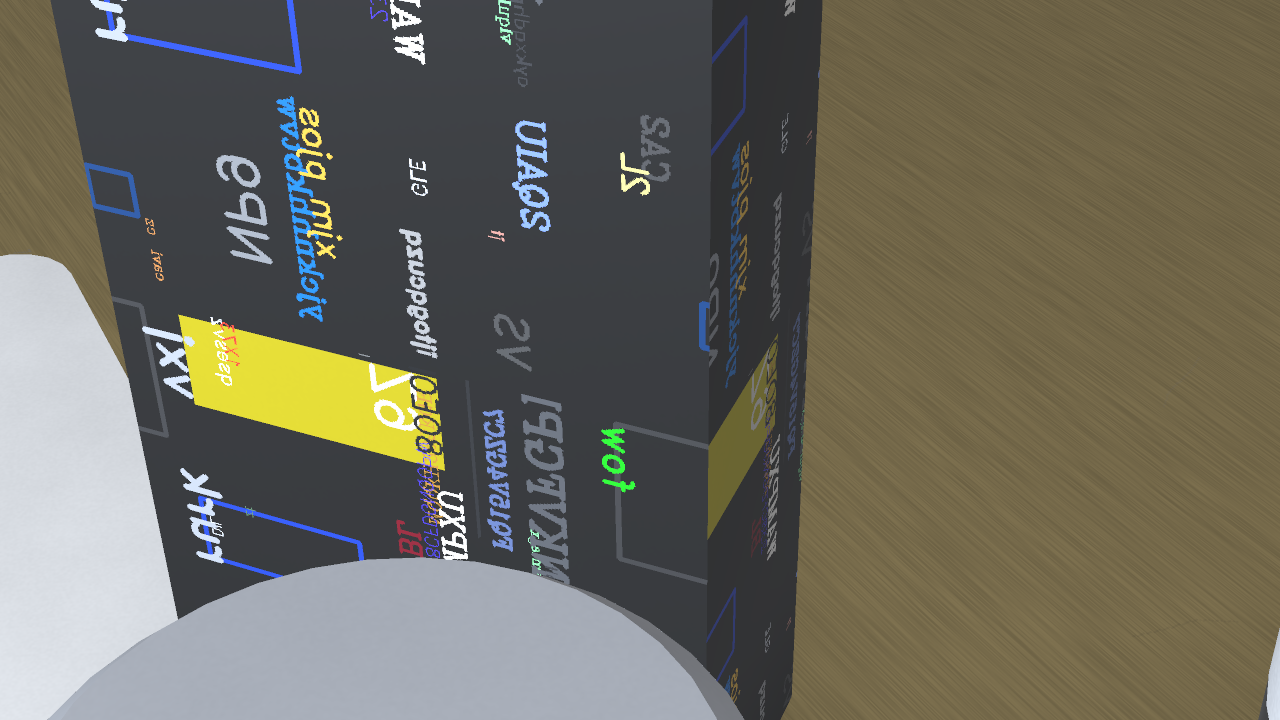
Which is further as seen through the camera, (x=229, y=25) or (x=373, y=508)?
(x=373, y=508)

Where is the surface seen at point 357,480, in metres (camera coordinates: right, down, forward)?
(-0.041, 0.018, 0.293)

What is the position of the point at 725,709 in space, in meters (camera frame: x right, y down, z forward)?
(0.008, 0.034, 0.196)

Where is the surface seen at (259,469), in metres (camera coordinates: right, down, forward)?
(-0.057, 0.016, 0.300)

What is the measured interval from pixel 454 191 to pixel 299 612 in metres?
0.07

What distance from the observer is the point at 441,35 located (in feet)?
0.79

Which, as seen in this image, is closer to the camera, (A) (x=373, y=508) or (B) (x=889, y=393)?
(A) (x=373, y=508)

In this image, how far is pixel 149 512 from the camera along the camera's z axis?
1.265 feet

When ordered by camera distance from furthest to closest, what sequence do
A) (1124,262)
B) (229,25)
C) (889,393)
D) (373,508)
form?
1. (1124,262)
2. (889,393)
3. (373,508)
4. (229,25)

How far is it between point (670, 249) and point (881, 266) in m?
0.21

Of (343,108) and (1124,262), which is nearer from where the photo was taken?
(343,108)

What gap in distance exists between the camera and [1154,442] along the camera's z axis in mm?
399

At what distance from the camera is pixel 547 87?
0.786 ft

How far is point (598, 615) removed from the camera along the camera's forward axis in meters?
0.20

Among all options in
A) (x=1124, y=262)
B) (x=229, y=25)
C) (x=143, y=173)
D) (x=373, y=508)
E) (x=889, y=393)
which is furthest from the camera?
(x=1124, y=262)

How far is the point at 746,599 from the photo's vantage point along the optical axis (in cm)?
29.9

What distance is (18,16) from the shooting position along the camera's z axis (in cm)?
55.5

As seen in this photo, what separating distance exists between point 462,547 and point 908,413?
14.2 centimetres

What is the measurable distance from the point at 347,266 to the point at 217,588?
7.6cm

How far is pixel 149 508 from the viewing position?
15.22 inches

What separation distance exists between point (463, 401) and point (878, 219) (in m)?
0.21

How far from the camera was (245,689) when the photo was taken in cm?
19.6

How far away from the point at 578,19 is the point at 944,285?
225mm
